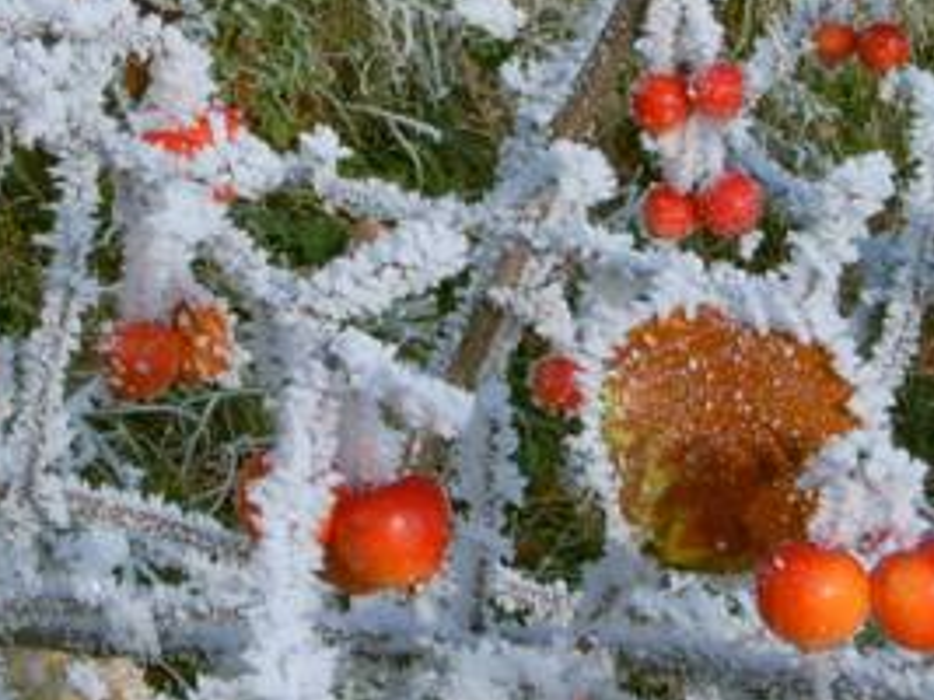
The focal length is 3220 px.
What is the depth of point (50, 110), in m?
0.57
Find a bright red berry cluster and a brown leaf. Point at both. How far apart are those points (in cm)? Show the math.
Bright red berry cluster: at (886, 596), depth ≈ 50.7 cm
Brown leaf: at (718, 435), depth ≈ 54.1 cm
Offset in the image plane ≈ 3.0 cm
Depth offset = 54.1 - 50.7 = 3.4 cm
Straight-line distance = sqrt(offset in the image plane^2 + depth offset^2) = sqrt(3.0^2 + 3.4^2) = 4.5 cm
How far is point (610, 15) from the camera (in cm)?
62.6
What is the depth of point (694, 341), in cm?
54.4
